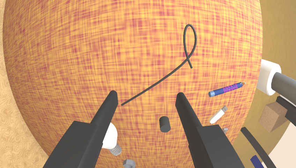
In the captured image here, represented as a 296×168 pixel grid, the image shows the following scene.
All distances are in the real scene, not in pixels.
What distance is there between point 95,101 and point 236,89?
295 mm

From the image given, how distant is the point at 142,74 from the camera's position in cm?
18.1

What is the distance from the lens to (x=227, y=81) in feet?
0.595

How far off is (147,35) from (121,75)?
0.077m

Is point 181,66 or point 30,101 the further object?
point 30,101

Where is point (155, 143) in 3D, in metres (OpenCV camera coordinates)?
(0.017, 0.140, 0.239)

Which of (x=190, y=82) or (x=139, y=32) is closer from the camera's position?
(x=139, y=32)

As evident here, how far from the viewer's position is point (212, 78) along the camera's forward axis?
7.11 inches

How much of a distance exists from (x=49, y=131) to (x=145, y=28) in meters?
0.429

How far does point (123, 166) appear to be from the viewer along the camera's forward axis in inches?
11.42

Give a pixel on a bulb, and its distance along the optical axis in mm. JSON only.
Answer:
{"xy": [111, 140], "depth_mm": 177}

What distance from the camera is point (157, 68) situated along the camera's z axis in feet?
0.580

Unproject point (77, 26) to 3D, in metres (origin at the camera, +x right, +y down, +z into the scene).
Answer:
(-0.124, -0.101, 0.150)

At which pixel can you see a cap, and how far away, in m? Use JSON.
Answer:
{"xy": [164, 124], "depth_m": 0.186}

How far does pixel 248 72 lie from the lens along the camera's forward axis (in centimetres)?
17.3

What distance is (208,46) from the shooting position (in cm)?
16.1

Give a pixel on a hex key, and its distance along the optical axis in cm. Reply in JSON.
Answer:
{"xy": [225, 130], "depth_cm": 22.1}

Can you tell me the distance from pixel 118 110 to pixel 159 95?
0.084m

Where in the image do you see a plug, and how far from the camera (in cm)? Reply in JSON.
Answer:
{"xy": [218, 115], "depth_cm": 20.0}

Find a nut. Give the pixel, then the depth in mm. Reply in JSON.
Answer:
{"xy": [129, 163], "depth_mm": 256}

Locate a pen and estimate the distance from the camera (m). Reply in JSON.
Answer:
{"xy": [225, 89], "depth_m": 0.177}

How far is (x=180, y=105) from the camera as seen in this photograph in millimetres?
100

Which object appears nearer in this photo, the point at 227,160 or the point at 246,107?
the point at 227,160
